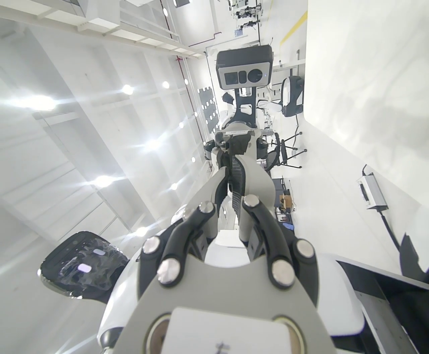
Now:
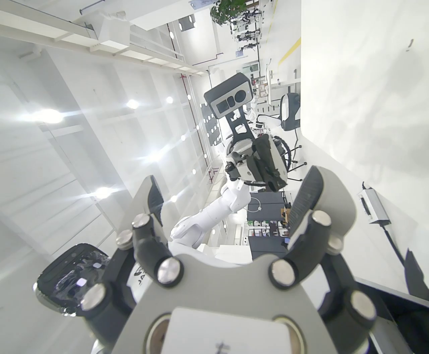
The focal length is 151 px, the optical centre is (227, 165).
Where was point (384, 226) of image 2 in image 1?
[382, 212]
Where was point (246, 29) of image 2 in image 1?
[246, 5]
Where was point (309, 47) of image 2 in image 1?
[315, 19]
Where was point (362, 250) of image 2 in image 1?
[357, 233]
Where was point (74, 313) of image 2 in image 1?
[80, 296]
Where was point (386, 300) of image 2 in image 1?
[380, 280]
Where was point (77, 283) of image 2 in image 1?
[79, 268]
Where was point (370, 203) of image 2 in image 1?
[369, 189]
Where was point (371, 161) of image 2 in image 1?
[379, 143]
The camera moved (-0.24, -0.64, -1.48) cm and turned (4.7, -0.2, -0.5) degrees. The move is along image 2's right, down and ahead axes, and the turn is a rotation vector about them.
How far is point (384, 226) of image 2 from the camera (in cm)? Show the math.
In image 1: (382, 212)
Lens distortion: small
With the camera's turn undone = (382, 212) rotated by (-4.7, 0.2, 0.5) degrees = (387, 228)
Disparity in x = 387 - 384 = 3 px, too small to triangulate
Depth by eye ≈ 112.2 cm
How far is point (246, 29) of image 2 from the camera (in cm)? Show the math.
In image 1: (246, 5)
Lens distortion: small
With the camera's turn undone = (246, 5) rotated by (-4.7, 0.2, 0.5) degrees = (246, 29)
Disparity in x = 246 - 246 = 0 px, too small to triangulate
Depth by eye ≈ 551.9 cm
